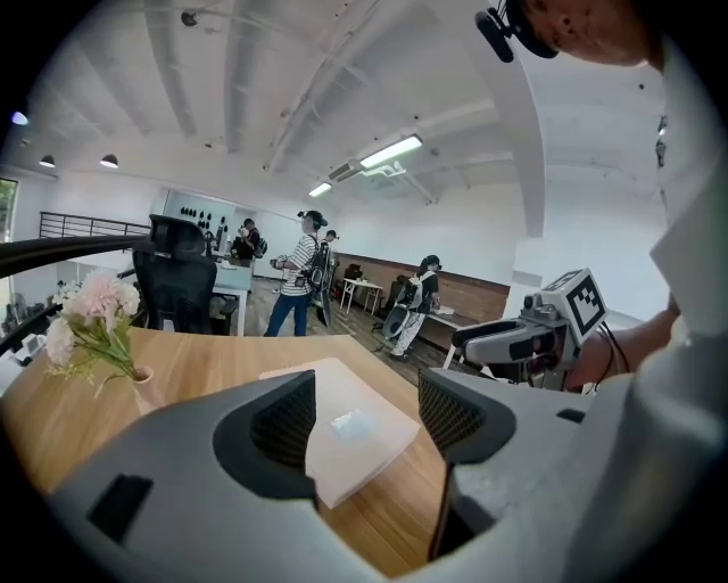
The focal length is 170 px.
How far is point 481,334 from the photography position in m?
0.209

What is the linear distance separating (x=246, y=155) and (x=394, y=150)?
4634 millimetres

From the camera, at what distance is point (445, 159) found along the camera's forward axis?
2309mm

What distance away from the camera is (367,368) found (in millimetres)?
624

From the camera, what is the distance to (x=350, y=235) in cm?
535.7

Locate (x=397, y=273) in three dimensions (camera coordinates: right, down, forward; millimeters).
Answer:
(725, -312, 3857)

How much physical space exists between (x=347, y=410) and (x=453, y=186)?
3.880 metres

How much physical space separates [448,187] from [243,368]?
4.018m

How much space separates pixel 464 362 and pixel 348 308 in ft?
8.519

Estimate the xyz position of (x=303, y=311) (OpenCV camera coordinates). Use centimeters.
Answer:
(-68.5, 26.3, 180.6)

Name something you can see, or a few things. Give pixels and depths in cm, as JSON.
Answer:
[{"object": "white box", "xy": [348, 428], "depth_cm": 27.7}]

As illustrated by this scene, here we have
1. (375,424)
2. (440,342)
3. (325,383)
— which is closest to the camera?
(375,424)

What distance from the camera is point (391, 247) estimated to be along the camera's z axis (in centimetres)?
406.2

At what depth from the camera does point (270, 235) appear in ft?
16.499

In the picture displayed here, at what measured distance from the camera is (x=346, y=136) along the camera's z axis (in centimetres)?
256.3

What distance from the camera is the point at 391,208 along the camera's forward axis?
4.165 meters

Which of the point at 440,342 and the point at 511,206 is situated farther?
the point at 440,342

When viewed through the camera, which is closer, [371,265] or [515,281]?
[515,281]
